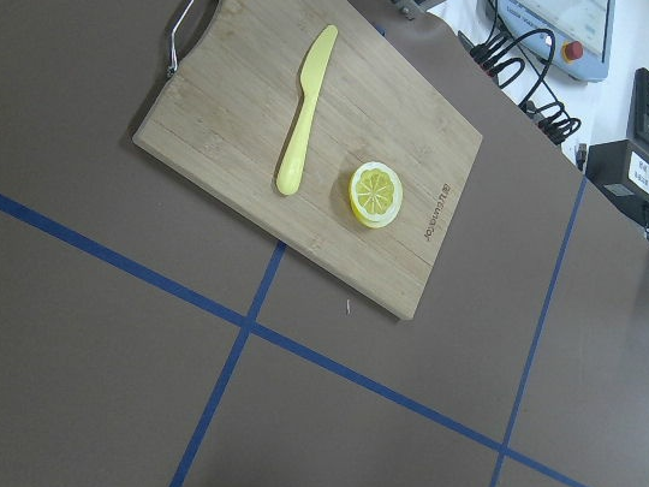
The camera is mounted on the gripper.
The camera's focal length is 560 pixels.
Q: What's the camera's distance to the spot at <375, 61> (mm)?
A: 568
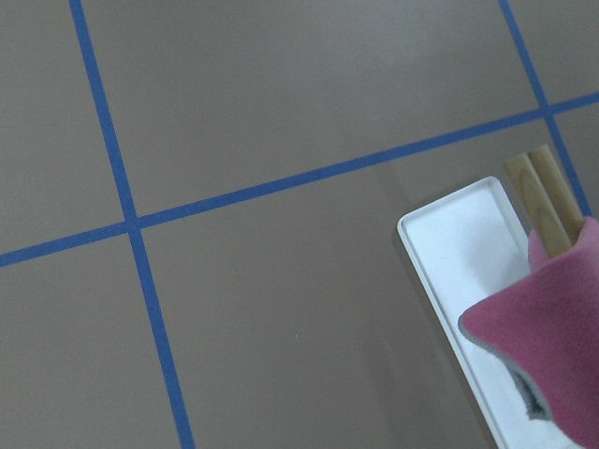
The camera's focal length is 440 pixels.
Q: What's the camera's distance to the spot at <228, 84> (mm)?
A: 387
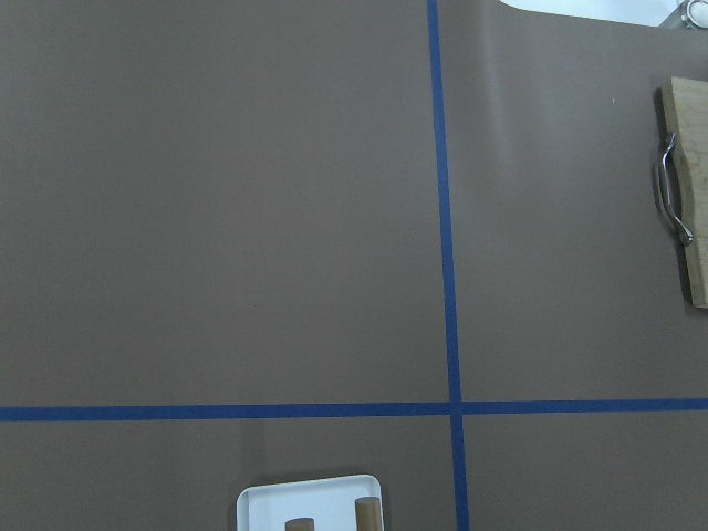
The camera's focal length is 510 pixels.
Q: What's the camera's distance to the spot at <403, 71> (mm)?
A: 488
